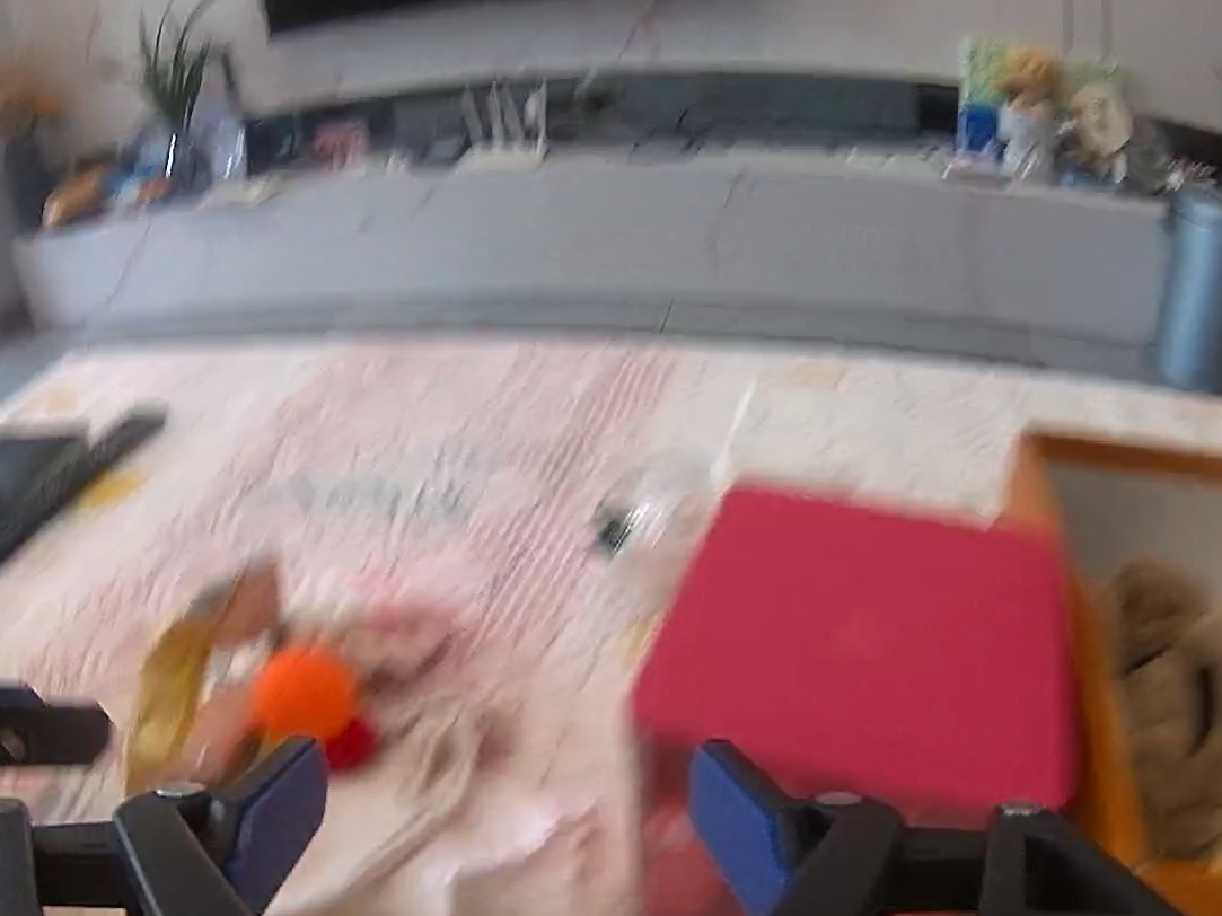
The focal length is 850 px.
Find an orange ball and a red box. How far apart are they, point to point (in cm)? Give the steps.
Orange ball: pixel (301, 690), depth ≈ 30.6 cm
Red box: pixel (885, 655), depth ≈ 20.8 cm
Difference across the image ≈ 17.9 cm
Depth difference = 30.6 − 20.8 = 9.8 cm
Total distance = √(difference across the image² + depth difference²) = √(17.9² + 9.8²) = 20.4 cm
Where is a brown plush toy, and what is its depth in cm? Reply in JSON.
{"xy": [1198, 670], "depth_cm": 21.1}
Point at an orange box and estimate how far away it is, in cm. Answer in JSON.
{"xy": [1167, 498], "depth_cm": 27.7}
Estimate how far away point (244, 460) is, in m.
0.569
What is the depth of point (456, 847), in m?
0.272
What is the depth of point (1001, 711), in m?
0.186
